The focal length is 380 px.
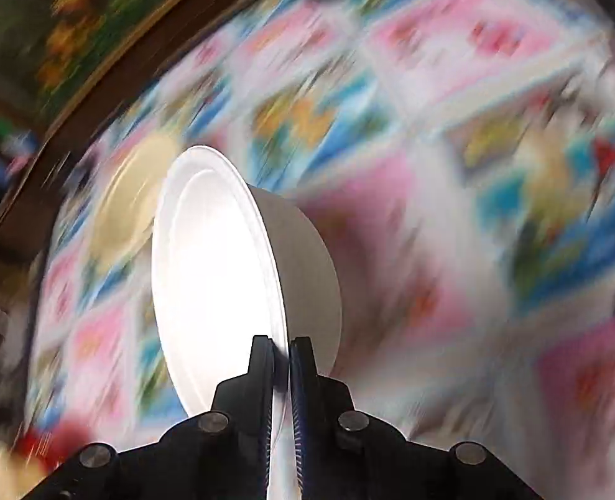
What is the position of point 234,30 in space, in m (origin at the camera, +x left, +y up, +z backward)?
(0.099, 0.316, -0.478)

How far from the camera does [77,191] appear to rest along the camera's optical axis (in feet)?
1.91

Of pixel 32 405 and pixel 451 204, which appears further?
pixel 32 405

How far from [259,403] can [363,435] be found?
28mm

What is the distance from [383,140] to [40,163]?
61.42 inches

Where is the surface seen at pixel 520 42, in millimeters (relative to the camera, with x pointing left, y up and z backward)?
(-156, 147, -214)

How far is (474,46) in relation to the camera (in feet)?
0.78

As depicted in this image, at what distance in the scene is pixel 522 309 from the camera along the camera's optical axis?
0.531 feet

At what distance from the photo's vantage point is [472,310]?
176 mm

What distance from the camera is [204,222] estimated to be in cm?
19.5

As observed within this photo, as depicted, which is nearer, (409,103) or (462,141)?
(462,141)

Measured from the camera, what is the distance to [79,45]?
1.03m

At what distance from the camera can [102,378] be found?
32.1 cm

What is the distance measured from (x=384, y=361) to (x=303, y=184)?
0.463 ft

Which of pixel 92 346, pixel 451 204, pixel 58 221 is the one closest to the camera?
pixel 451 204

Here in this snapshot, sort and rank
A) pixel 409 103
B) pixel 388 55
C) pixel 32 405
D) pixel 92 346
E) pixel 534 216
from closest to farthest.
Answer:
pixel 534 216
pixel 409 103
pixel 388 55
pixel 92 346
pixel 32 405

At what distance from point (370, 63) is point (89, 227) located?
16.76 inches

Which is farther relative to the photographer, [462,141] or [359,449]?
[462,141]

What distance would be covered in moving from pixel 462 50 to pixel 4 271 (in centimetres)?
240.7

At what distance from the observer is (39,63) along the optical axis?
41.15 inches

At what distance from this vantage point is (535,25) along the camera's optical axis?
212 millimetres

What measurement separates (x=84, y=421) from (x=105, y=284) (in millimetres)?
155

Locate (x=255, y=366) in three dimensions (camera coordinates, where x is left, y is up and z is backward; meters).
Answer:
(0.014, -0.033, -0.104)
